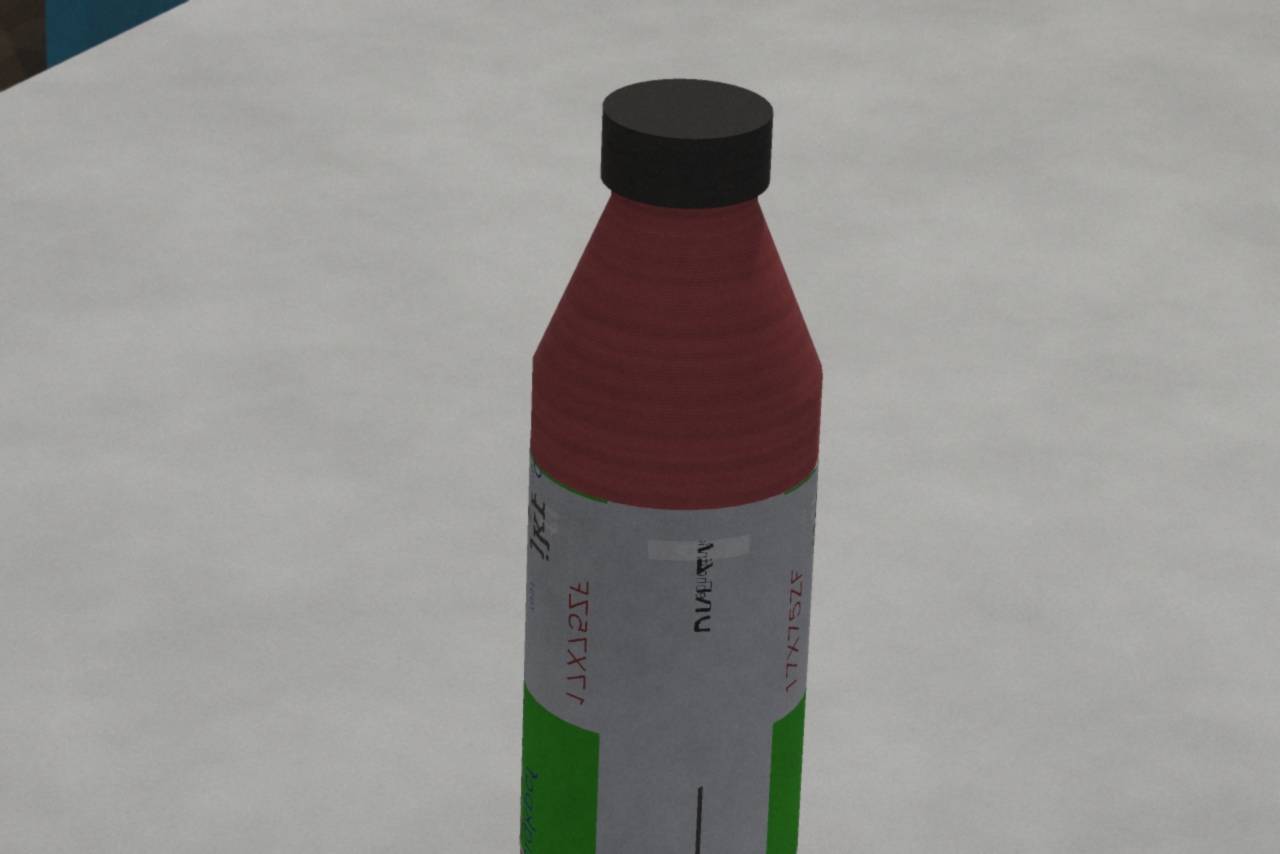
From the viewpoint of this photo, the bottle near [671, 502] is 32 in away.
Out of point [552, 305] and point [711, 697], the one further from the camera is point [552, 305].
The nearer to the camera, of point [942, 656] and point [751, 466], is point [751, 466].
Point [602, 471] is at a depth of 32 in.
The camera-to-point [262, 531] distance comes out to 40 in.
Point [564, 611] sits 32 in from the camera.
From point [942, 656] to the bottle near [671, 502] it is 7 in.
